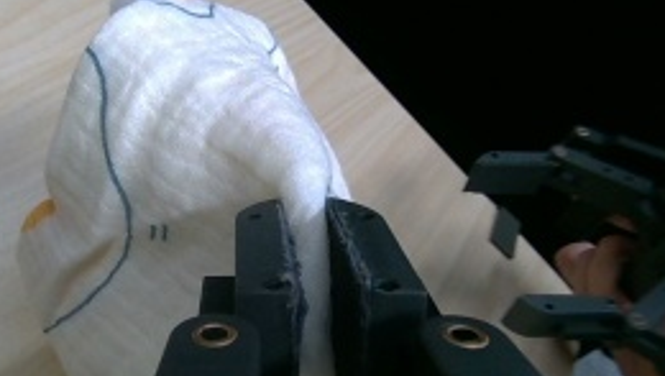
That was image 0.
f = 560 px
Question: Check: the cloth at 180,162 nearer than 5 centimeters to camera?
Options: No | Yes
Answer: No

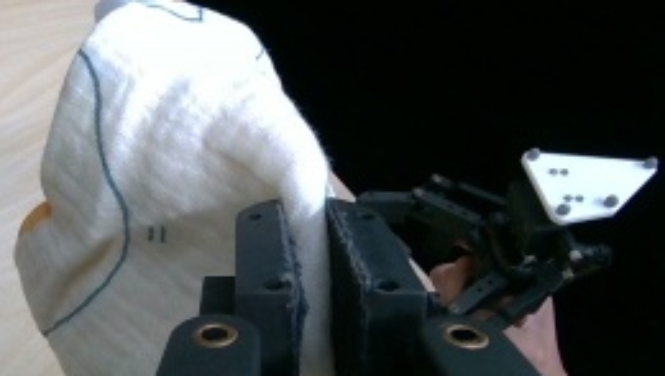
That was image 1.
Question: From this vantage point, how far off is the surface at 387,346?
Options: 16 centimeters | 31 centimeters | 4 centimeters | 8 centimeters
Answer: 8 centimeters

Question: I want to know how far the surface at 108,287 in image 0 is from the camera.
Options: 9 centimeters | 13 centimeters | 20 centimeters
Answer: 13 centimeters

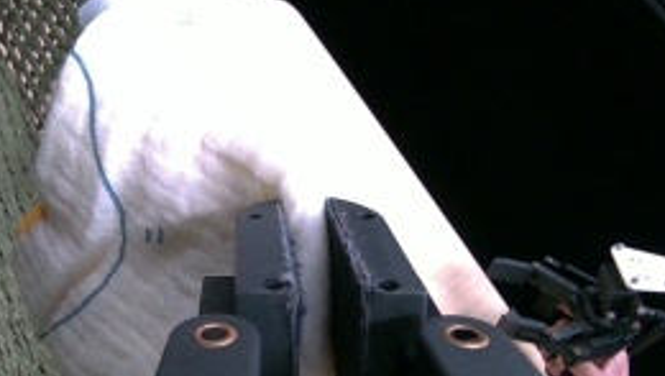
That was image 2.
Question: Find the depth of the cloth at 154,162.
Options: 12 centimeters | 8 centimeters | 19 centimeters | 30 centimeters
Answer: 12 centimeters

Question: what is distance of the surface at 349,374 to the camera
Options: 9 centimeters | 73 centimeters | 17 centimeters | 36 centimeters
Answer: 9 centimeters

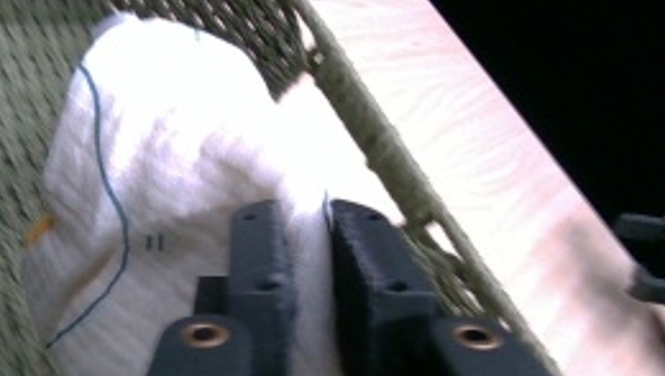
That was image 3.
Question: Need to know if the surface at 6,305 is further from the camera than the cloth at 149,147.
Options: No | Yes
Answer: Yes

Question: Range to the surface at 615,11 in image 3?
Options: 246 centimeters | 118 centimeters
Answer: 118 centimeters

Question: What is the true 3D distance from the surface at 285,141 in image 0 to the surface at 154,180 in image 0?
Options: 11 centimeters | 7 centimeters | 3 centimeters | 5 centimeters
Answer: 3 centimeters

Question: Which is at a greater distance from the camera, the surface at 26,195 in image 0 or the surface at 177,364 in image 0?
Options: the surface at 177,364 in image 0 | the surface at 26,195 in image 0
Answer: the surface at 26,195 in image 0

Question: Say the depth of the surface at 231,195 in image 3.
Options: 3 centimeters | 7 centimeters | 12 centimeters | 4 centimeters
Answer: 12 centimeters

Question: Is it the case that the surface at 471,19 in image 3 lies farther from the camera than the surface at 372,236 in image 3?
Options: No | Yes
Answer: Yes

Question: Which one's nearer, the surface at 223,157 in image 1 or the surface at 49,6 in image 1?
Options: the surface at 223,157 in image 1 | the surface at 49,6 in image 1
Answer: the surface at 223,157 in image 1

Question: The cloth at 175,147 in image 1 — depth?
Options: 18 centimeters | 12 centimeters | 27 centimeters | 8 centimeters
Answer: 12 centimeters

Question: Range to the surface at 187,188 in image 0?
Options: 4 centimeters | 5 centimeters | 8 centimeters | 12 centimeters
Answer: 12 centimeters

